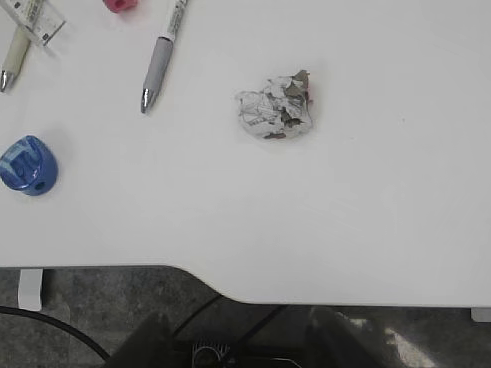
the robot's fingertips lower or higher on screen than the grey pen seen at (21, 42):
lower
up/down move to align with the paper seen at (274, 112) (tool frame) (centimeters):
up 0.9
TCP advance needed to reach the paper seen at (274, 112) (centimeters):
20.2
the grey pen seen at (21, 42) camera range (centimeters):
39.1
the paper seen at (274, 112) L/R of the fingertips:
right
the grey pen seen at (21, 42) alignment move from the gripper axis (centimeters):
left 16.2 and up 4.0
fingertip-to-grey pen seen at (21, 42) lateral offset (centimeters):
left 16.2
